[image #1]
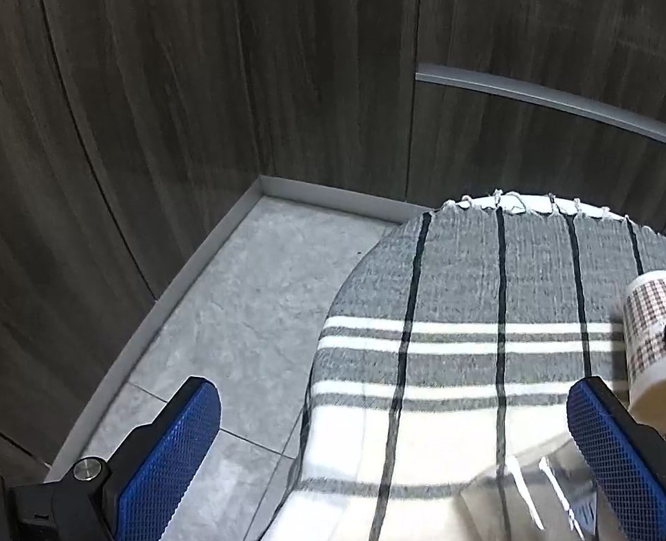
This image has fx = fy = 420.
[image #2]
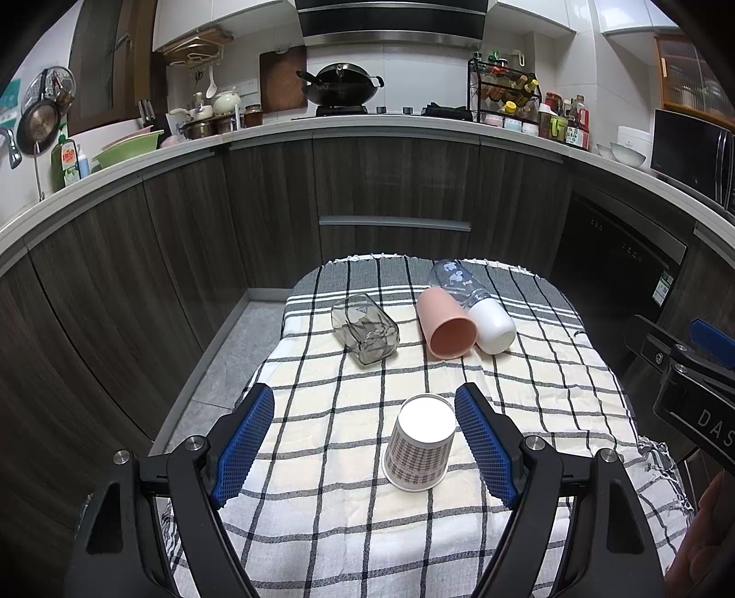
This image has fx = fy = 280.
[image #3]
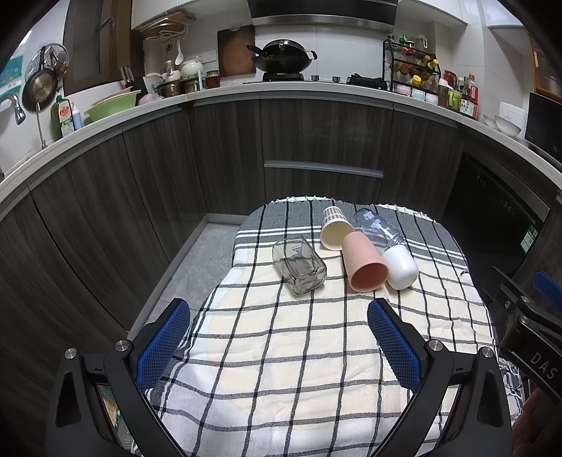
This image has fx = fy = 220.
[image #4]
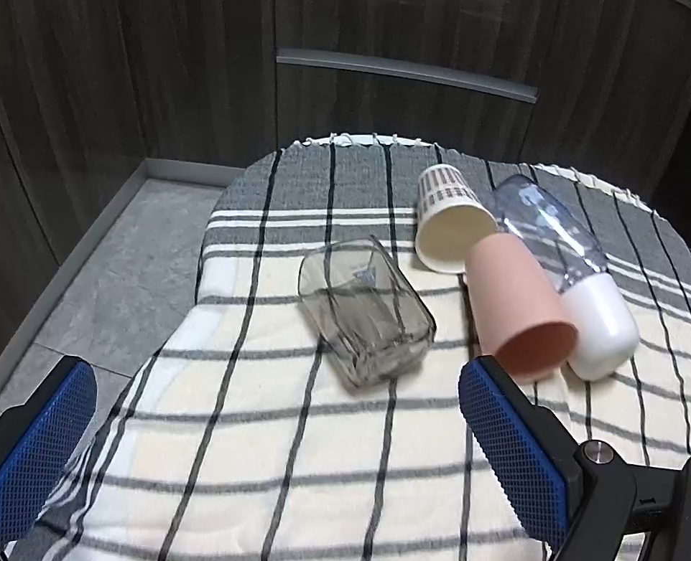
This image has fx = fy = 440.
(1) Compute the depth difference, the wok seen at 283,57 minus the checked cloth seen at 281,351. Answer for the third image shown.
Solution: The wok seen at 283,57 is 49.1 cm farther back.
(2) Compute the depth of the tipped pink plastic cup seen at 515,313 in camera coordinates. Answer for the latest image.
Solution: That's 28.7 cm.
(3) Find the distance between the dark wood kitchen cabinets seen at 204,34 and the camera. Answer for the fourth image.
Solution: About 83.6 cm.
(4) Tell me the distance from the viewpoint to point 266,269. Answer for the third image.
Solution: Estimated at 41.9 cm.
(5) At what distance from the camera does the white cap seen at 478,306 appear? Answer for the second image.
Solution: Its depth is about 40.1 cm.
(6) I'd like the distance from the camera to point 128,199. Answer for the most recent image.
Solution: The depth is 107.9 cm.
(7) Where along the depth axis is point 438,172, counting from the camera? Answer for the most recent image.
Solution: About 40.7 cm.
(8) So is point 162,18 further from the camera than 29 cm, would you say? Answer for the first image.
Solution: Yes.
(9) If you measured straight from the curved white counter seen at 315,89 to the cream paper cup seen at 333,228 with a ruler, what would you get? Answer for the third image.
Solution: 66.8 cm or so.
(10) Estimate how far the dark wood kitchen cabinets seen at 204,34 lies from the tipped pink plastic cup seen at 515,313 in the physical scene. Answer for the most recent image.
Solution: approx 89.7 cm
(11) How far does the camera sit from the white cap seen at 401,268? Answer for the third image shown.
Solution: It's 33.7 cm away.
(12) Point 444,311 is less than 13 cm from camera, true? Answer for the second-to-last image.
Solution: No.
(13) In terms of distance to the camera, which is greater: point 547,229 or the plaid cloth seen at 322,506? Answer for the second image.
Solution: That's point 547,229.
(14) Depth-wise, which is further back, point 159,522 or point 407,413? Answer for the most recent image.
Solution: That's point 407,413.
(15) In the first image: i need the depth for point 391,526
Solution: Point 391,526 sits about 18.6 cm away.
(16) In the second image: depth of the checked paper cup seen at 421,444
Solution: 20.4 cm, roughly.
